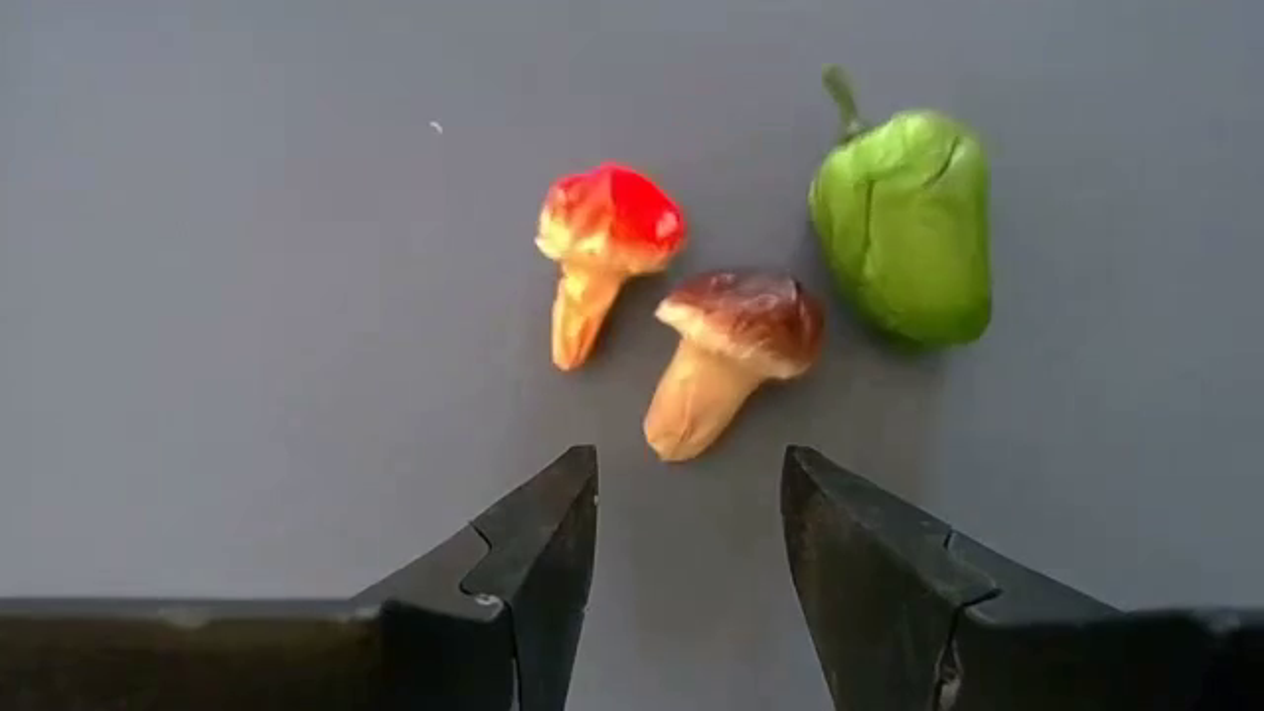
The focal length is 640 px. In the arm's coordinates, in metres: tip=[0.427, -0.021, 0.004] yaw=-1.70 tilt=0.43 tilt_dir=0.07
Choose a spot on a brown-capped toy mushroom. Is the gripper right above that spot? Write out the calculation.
Brown-capped toy mushroom: pixel (743, 315)
Where the gripper would land: (697, 467)
Offset right in the picture: about 0.008 m
Offset up in the picture: about 0.025 m
Picture right, in the arm's axes = (cos(yaw), sin(yaw)) = (cos(-1.70), sin(-1.70)) = (-0.129, -0.992)
Picture up, in the arm's axes = (-sin(yaw), cos(yaw)) = (0.992, -0.129)
Move = offset right * picture right + offset up * picture up = 0.008 * (-0.129, -0.992) + 0.025 * (0.992, -0.129) = (0.024, -0.011) m
Goal = tip + move = (0.427, -0.021) + (0.024, -0.011) = (0.451, -0.032) m
Length of the move = sqrt(0.024^2 + (-0.011)^2) = 0.026 m
Lined up (within 0.02 m)? 0.026 >= 0.02, so no
